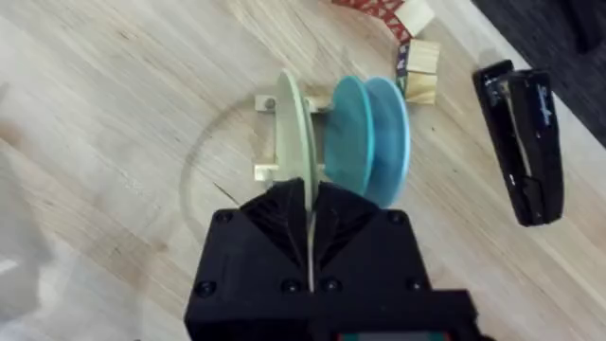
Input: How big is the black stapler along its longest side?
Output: ~6.9 inches.
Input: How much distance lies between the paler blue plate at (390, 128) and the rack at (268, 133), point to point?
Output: ~5.3 inches.
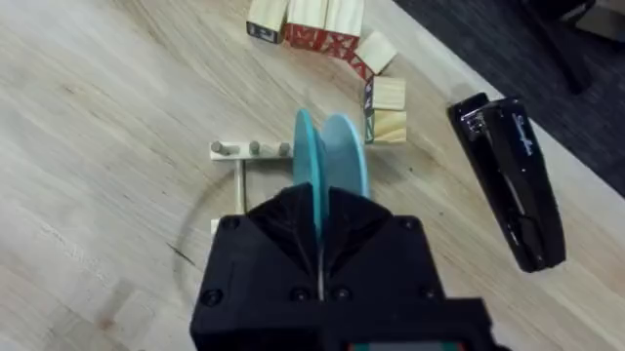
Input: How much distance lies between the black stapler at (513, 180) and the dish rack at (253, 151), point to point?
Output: ~9.2 inches.
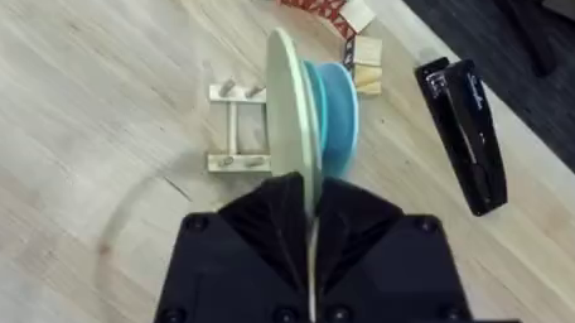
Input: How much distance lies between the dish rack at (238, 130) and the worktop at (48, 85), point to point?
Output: ~6.9 inches.
